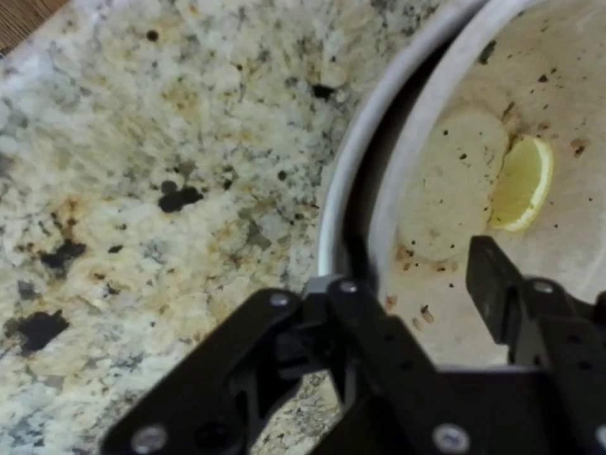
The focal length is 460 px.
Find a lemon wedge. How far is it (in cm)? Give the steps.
Position in the image: (526, 174)
Opposite edges: (508, 230), (538, 138)
Apparent size = √((538 − 508)² + (230 − 138)²) = 97 px
True size ≈ 5.3 cm
Depth = focal length × true size ÷ apparent size = 460 × 5.3 ÷ 97 = 25.1 cm
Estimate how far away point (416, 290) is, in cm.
25.8
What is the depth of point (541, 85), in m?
0.23
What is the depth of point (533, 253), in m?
0.28
